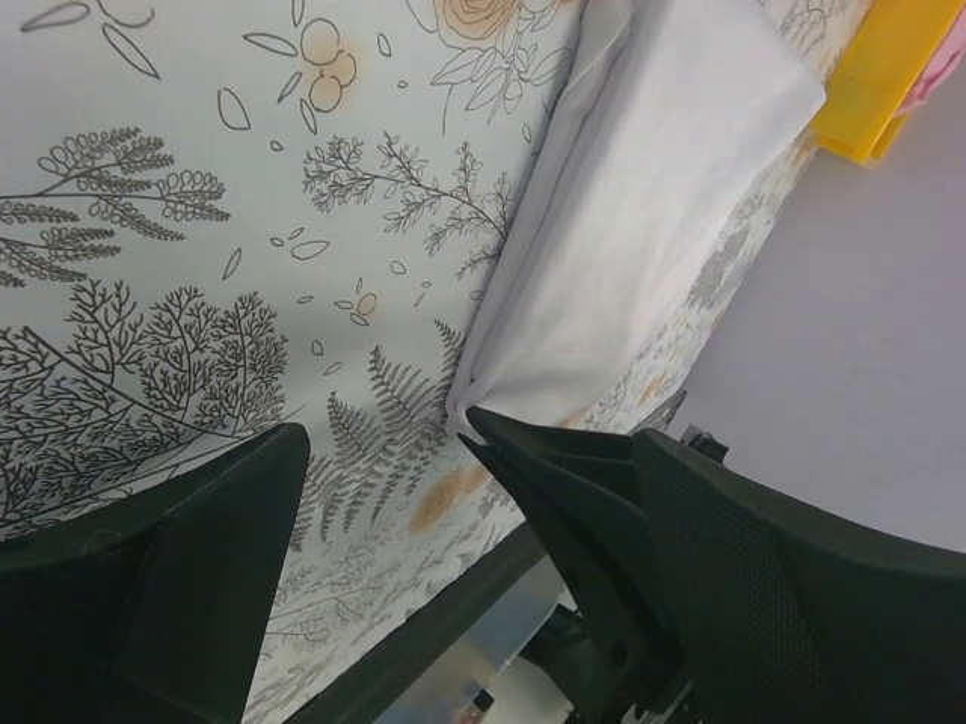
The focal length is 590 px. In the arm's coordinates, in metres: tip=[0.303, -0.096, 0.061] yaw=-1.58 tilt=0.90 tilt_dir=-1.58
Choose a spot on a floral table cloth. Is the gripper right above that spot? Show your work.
Floral table cloth: pixel (260, 195)
Going straight down, the gripper lands at: (333, 347)
Offset right in the image: about -0.009 m
Offset up in the image: about 0.055 m
Image right, in the arm's axes = (cos(yaw), sin(yaw)) = (cos(-1.58), sin(-1.58)) = (-0.009, -1.000)
Image up, in the arm's axes = (-sin(yaw), cos(yaw)) = (1.000, -0.009)
Move = offset right * image right + offset up * image up = -0.009 * (-0.009, -1.000) + 0.055 * (1.000, -0.009) = (0.055, 0.009) m
Target = tip + move = (0.303, -0.096) + (0.055, 0.009) = (0.358, -0.087) m
Distance to move = sqrt(0.055^2 + 0.009^2) = 0.056 m
Lined up (within 0.02 m)? 0.056 >= 0.02, so no
